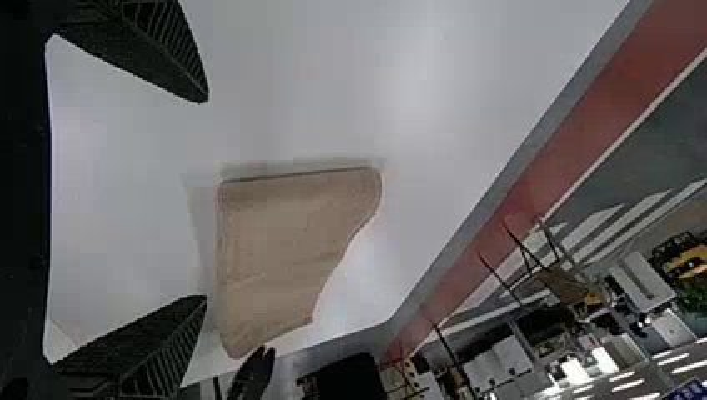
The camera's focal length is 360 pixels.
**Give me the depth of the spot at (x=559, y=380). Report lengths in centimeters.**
740.2 cm

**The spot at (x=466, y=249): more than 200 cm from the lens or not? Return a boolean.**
true

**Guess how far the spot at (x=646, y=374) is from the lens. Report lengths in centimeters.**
688.6 cm

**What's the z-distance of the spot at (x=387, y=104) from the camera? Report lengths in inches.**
14.1 in

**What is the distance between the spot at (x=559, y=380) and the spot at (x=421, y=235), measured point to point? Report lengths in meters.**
8.766 m

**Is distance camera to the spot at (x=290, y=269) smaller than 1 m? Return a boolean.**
true

